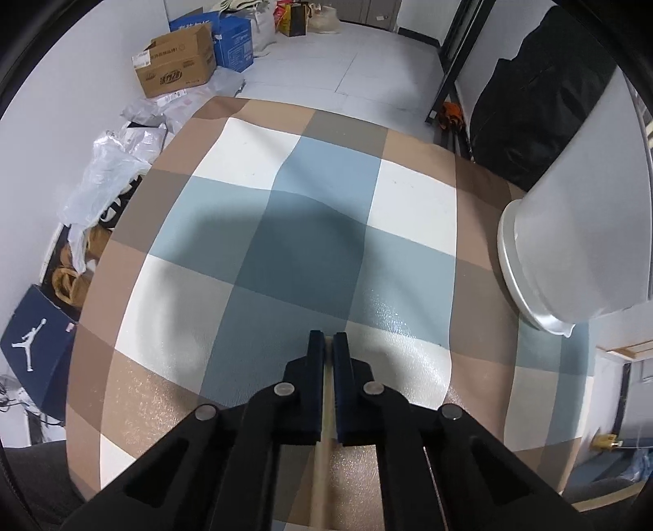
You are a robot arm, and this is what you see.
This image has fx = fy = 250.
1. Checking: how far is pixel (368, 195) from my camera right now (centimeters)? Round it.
16 centimeters
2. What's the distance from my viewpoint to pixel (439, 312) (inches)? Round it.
5 inches
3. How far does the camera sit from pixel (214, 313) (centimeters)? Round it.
12 centimeters
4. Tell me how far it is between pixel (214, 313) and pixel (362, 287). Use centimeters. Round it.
8 centimeters
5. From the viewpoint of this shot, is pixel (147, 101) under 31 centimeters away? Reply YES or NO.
NO
